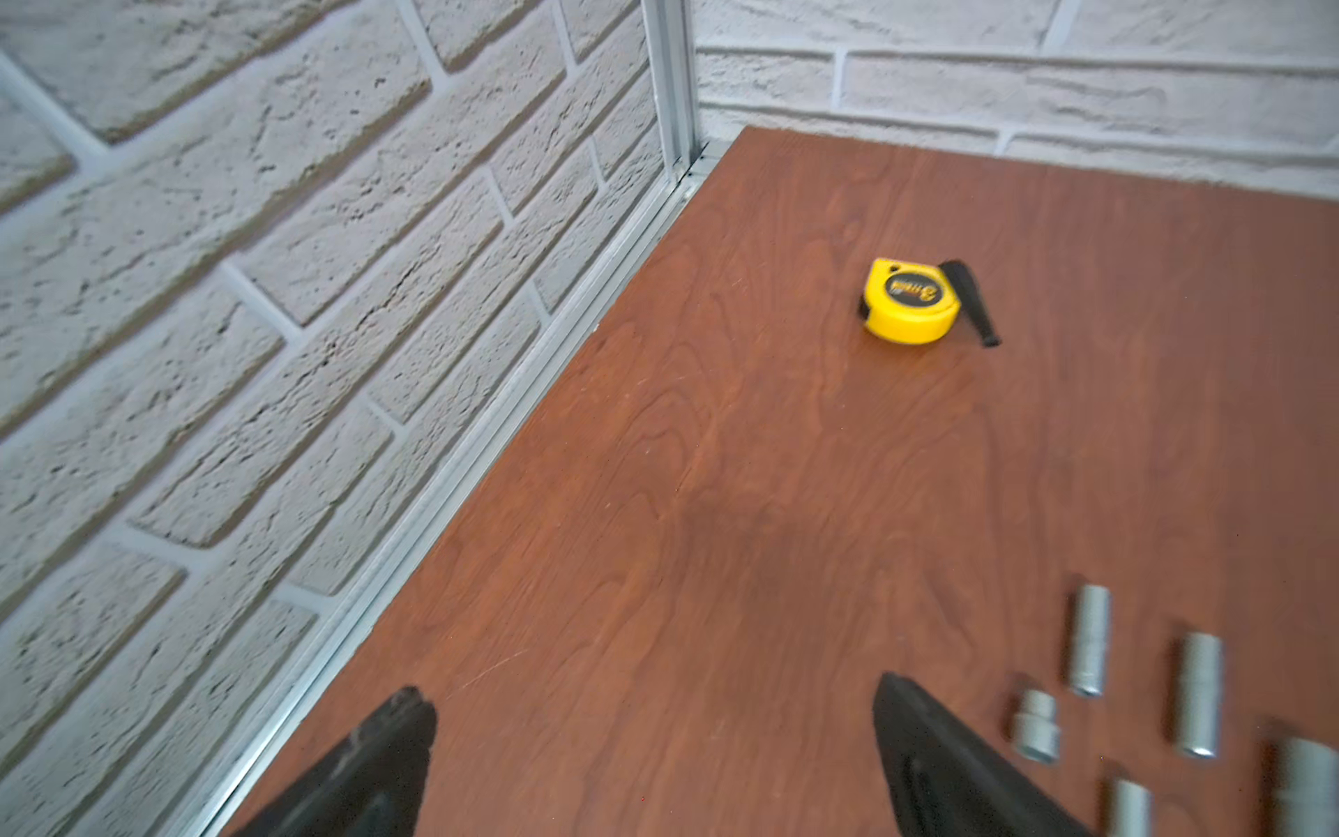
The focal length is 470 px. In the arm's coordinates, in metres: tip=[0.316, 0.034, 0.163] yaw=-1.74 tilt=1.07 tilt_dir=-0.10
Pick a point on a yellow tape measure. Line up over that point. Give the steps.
Yellow tape measure: pixel (910, 300)
Going straight down, the gripper lands at: (709, 731)
Error right in the picture ~ 0.147 m
Error up in the picture ~ 0.220 m
Picture right, in the arm's axes = (cos(yaw), sin(yaw)) = (cos(-1.74), sin(-1.74)) = (-0.168, -0.986)
Picture up, in the arm's axes = (-sin(yaw), cos(yaw)) = (0.986, -0.168)
Move = error right * picture right + error up * picture up = 0.147 * (-0.168, -0.986) + 0.220 * (0.986, -0.168) = (0.192, -0.182) m
New position = tip + move = (0.316, 0.034) + (0.192, -0.182) = (0.508, -0.148) m
Length of the move = sqrt(0.192**2 + (-0.182)**2) = 0.265 m
Lined up to begin with (within 0.02 m)? 0.265 >= 0.02, so no
